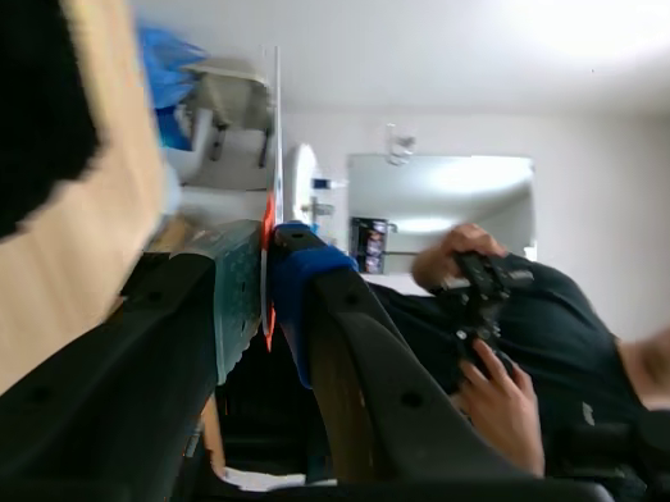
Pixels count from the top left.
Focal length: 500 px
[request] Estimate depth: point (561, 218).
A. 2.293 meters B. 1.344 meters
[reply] A.
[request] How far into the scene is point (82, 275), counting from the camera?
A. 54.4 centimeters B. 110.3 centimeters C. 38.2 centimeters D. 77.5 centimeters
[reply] C.
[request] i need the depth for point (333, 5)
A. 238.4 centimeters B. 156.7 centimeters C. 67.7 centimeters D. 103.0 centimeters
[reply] B.
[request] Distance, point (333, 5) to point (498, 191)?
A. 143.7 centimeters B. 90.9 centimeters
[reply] A.
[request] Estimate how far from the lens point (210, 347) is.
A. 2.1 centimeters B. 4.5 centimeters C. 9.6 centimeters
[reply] C.
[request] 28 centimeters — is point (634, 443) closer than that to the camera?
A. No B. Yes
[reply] A.
